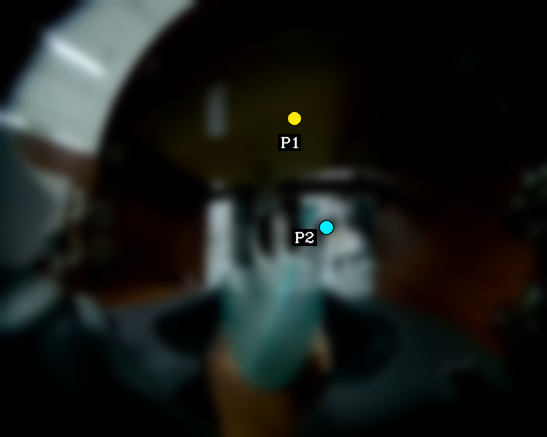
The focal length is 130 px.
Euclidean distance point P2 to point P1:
139.4 cm
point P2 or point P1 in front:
point P1
